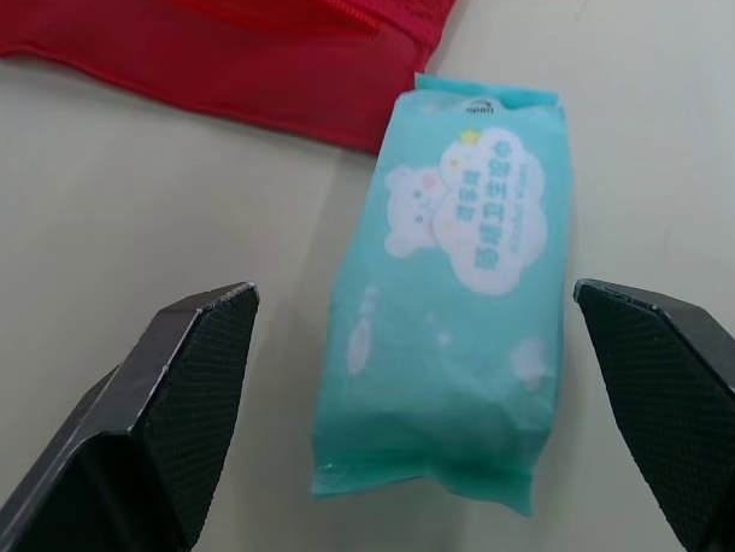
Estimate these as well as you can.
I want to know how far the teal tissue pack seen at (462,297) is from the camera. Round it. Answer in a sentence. The teal tissue pack seen at (462,297) sits 9 cm from the camera.
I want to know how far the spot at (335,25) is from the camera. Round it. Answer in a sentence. The spot at (335,25) sits 15 cm from the camera.
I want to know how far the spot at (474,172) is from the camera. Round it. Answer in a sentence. The spot at (474,172) sits 11 cm from the camera.
